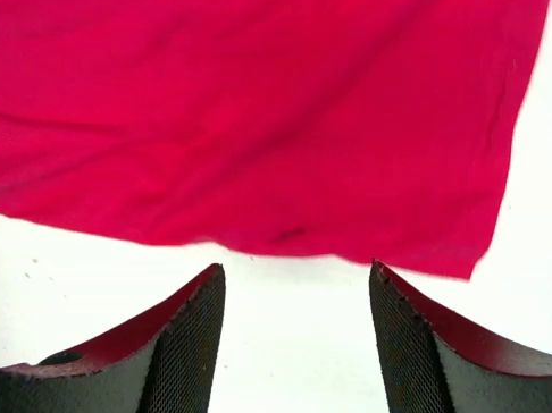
Question: How far ahead of the fingertips is the red fabric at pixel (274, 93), measured along the gripper's pointing direction?
Answer: 4.5 inches

Question: Give me the side offset to the red fabric, measured from the fingertips.
Answer: left: 0.5 inches

